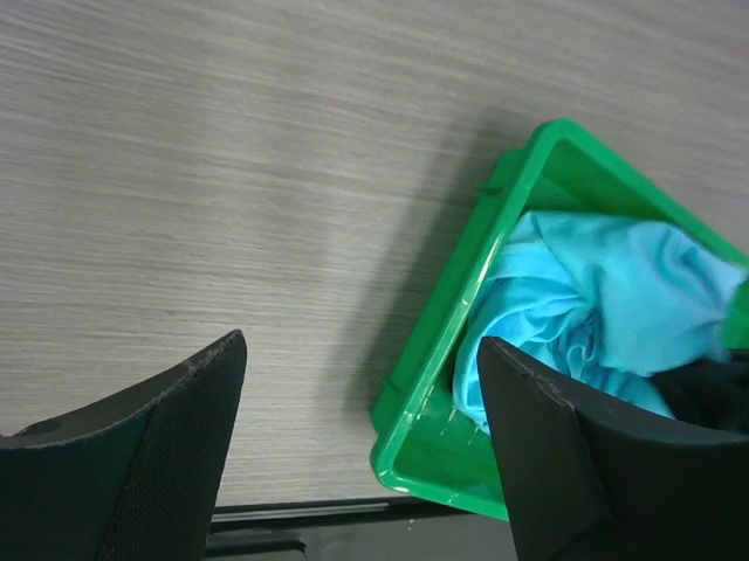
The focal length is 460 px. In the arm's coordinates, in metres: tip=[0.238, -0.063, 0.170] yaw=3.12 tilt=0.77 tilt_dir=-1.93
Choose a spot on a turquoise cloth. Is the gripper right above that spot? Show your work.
Turquoise cloth: at (614, 300)
Going straight down, the gripper lands at: (293, 274)
Offset right in the image ≈ 0.215 m
Offset up in the image ≈ -0.019 m
Image right, in the arm's axes = (cos(yaw), sin(yaw)) = (cos(3.12), sin(3.12)) = (-1.000, 0.022)
Image up, in the arm's axes = (-sin(yaw), cos(yaw)) = (-0.022, -1.000)
Move = offset right · image right + offset up · image up = 0.215 · (-1.000, 0.022) + (-0.019) · (-0.022, -1.000) = (-0.215, 0.024) m
Goal = tip + move = (0.238, -0.063) + (-0.215, 0.024) = (0.023, -0.039) m
Length of the move = √((-0.215)² + 0.024²) = 0.216 m
Lined up (within 0.02 m)? 0.216 ≥ 0.02, so no
